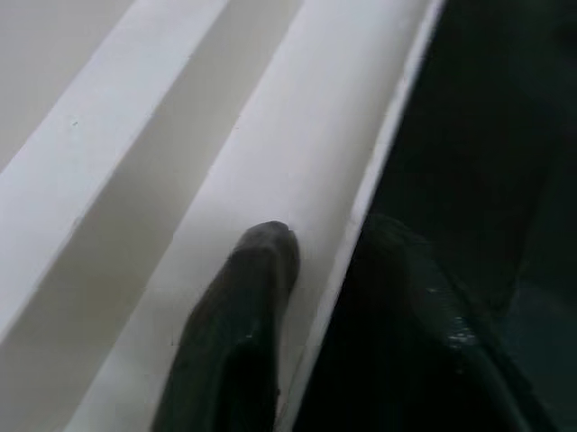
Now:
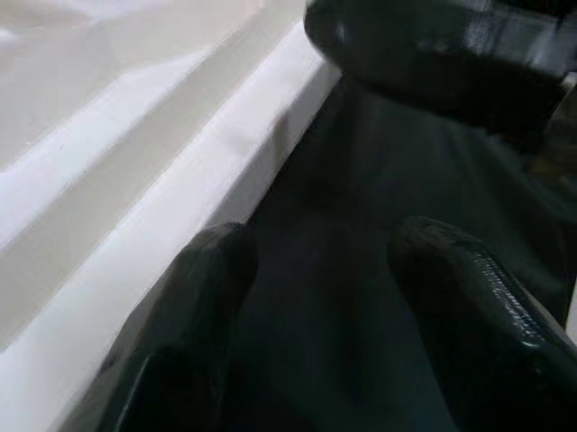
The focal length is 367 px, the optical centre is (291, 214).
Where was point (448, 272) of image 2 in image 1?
on the gripper
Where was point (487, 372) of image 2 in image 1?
on the gripper
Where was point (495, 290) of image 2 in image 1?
on the gripper
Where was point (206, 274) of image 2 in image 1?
on the gripper
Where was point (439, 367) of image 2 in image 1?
on the gripper
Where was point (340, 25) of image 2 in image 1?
moved
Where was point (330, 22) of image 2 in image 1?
moved
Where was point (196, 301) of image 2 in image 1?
on the gripper
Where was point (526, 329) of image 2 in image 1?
on the gripper
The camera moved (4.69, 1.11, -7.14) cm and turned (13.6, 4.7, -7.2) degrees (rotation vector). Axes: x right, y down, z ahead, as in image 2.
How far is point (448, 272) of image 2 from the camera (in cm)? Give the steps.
Same point in image 1: it moves with the camera, so can't triangulate
Depth by eye ≈ 7.0 cm
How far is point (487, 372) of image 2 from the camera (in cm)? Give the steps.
Same point in image 1: it moves with the camera, so can't triangulate
Depth by eye ≈ 6.0 cm
